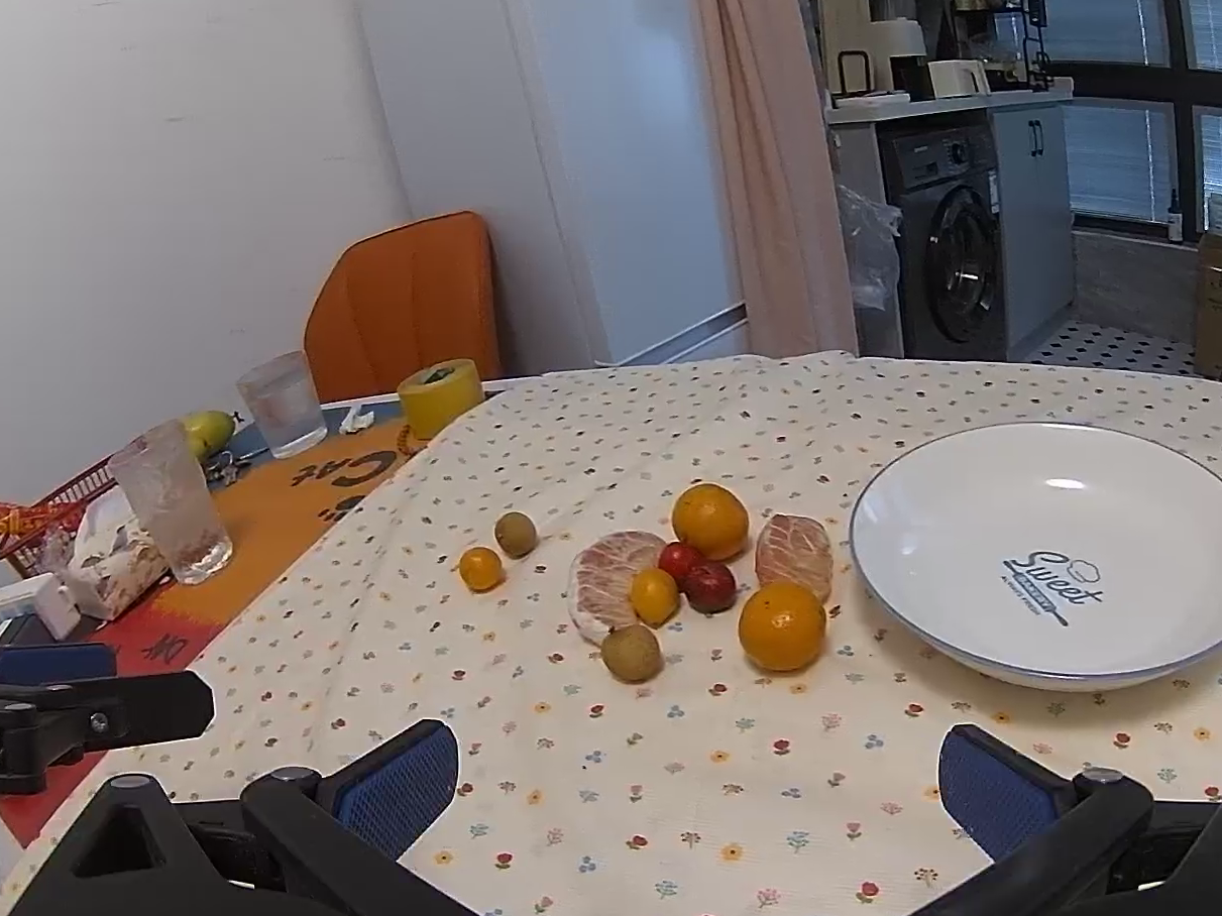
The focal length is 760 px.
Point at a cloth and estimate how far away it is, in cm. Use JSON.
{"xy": [726, 799], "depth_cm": 28.1}
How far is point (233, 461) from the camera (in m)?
0.767
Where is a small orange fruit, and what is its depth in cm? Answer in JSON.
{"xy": [782, 616], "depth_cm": 32.3}
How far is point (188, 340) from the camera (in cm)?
111.1
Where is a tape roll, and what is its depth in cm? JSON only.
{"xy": [440, 393], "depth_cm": 65.8}
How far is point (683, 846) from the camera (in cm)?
26.7
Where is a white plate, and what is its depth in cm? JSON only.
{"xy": [1068, 558], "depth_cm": 35.1}
